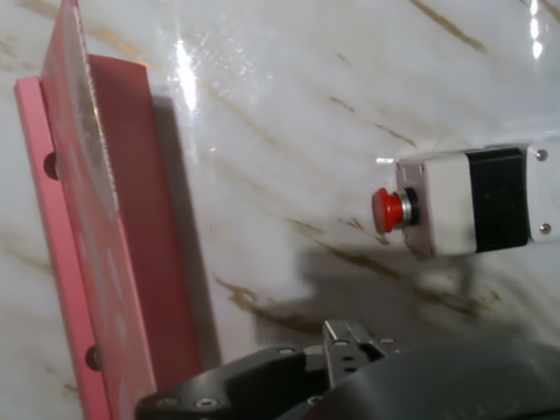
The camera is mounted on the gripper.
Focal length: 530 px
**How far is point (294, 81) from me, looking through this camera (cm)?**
43.2 cm

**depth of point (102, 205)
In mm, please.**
264 mm

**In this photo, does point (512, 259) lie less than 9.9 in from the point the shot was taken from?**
no

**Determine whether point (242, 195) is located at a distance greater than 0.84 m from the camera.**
no

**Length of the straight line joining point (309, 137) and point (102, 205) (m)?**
0.216 m

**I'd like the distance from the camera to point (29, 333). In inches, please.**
17.2 in

